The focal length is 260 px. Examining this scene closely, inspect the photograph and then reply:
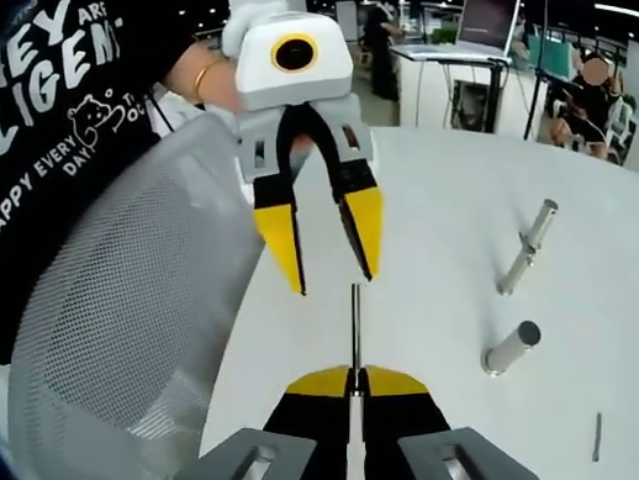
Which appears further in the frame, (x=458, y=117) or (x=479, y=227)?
(x=458, y=117)

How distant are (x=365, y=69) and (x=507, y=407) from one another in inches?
185.98

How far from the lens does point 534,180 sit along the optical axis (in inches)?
12.86

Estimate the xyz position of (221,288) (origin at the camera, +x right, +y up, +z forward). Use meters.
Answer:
(-0.122, -0.058, 0.305)

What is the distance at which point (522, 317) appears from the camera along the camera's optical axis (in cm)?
18.7

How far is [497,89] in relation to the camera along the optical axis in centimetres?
57.6

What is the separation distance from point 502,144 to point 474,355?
1.496ft

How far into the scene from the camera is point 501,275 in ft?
0.734

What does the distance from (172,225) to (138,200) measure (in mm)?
48

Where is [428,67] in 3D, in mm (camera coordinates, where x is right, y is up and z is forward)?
(730, 1230, 1434)

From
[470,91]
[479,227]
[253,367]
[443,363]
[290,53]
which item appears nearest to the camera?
[290,53]

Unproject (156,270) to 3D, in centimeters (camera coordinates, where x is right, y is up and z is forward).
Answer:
(-16.9, -2.9, 23.1)

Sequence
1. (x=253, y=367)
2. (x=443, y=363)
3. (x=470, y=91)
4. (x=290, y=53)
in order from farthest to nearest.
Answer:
(x=470, y=91)
(x=253, y=367)
(x=443, y=363)
(x=290, y=53)

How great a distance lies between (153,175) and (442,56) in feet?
1.908

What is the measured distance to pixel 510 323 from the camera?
0.187 meters

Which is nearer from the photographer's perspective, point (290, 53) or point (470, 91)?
point (290, 53)

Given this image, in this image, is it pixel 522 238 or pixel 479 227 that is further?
pixel 479 227

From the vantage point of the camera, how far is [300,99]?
160 mm

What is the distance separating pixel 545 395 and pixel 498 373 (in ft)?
0.190

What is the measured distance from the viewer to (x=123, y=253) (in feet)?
0.658

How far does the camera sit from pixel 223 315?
0.305m

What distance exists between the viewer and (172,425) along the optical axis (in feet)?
0.694

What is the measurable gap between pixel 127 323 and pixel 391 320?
0.251m
